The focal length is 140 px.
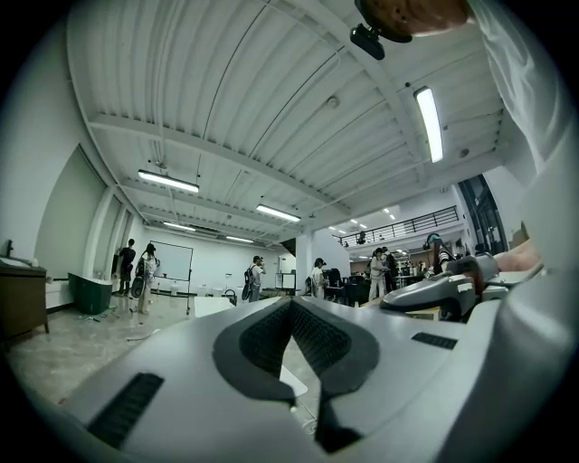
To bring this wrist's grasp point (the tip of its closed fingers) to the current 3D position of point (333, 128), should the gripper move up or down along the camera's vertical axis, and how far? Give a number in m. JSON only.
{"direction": "up", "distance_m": 1.422}

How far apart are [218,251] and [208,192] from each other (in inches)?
126.01

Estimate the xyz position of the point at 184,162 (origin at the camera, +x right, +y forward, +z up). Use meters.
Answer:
(-1.919, 1.972, 1.256)

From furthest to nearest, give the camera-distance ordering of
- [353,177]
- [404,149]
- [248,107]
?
[353,177]
[404,149]
[248,107]

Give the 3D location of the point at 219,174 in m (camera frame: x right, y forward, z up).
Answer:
(-1.377, 2.409, 1.105)

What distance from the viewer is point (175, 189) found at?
9.069 feet

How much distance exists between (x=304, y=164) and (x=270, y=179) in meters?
0.635

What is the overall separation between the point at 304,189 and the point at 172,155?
255.8cm

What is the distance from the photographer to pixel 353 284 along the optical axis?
2.601m

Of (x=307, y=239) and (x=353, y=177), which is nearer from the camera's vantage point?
(x=353, y=177)

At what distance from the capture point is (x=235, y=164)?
188.8cm

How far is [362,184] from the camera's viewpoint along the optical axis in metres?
2.648

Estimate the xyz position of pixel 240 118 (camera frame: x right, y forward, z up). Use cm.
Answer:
(-62.7, 139.7, 143.3)

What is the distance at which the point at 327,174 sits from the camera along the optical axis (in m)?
2.436

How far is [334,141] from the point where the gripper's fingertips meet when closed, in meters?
2.206

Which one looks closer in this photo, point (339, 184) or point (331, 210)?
point (339, 184)

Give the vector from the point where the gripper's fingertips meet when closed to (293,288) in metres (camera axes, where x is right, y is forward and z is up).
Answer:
(0.119, 3.843, -1.681)

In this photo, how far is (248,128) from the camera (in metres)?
1.549

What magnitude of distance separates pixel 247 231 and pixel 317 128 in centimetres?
465.4

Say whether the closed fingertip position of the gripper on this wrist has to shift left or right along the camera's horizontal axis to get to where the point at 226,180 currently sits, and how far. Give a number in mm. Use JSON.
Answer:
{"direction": "left", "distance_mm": 1298}

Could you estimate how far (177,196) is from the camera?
2.872 m

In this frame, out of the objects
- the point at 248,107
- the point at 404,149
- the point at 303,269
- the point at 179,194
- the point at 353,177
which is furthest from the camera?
the point at 303,269

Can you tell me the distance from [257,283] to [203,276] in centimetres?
287.8

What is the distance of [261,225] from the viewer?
16.563 feet

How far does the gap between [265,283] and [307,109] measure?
18.776 feet

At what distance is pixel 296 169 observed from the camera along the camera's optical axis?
2326 mm

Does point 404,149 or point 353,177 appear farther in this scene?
point 353,177
